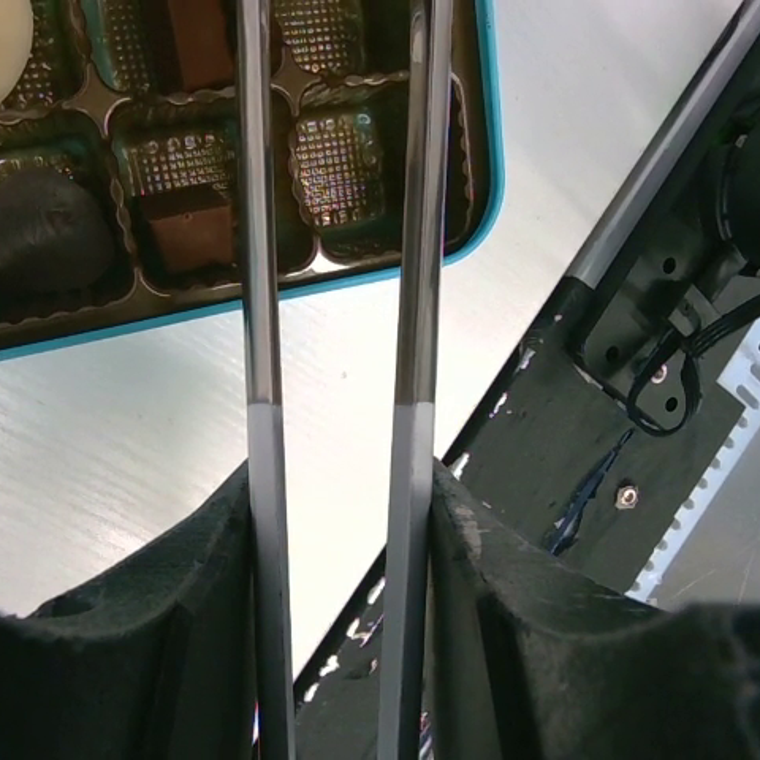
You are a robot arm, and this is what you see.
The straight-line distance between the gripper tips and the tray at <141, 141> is 10.1 cm.
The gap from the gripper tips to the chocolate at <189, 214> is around 7.2 cm.
